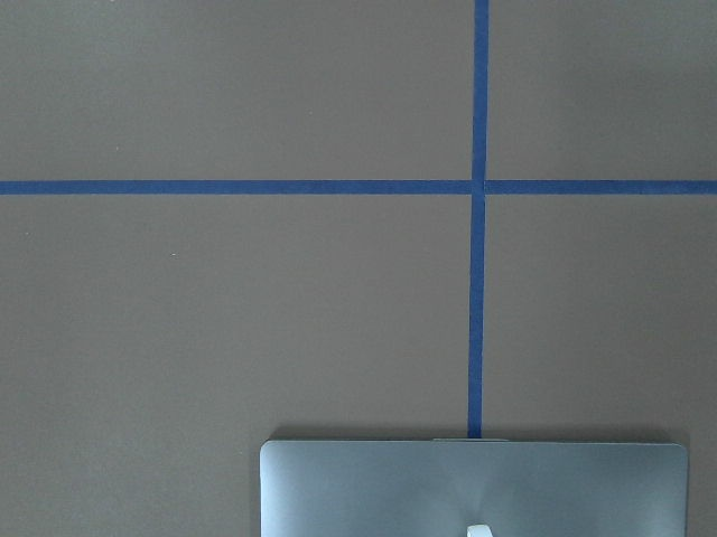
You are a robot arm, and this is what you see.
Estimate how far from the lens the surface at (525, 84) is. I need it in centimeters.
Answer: I'd estimate 36.9 centimeters.
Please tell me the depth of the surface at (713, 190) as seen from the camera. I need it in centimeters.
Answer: Looks like 36.7 centimeters.
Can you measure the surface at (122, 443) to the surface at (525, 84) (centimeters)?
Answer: My estimate is 40.0 centimeters.
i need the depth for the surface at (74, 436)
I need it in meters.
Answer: Its depth is about 0.397 meters.
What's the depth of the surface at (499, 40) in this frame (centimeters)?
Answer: Somewhere near 36.8 centimeters.
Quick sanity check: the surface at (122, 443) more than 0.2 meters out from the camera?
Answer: yes
